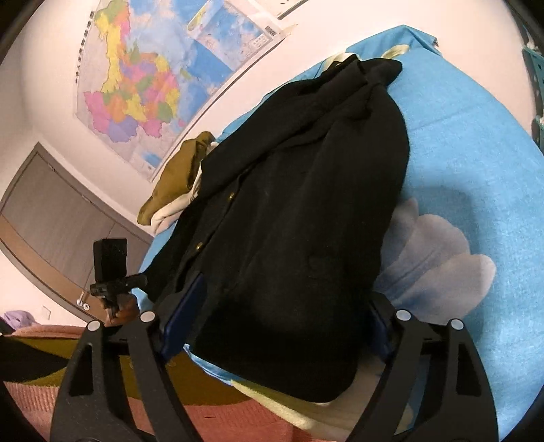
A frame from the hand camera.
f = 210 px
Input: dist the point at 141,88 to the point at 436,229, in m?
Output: 0.781 meters
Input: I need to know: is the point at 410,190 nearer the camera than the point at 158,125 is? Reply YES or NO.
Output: YES
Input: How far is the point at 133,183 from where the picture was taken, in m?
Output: 1.033 meters
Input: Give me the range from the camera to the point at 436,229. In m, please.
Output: 0.094 meters
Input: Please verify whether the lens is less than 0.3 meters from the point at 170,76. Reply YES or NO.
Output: NO
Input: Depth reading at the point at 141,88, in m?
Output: 0.483 meters
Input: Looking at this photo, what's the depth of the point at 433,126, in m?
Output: 0.127 meters
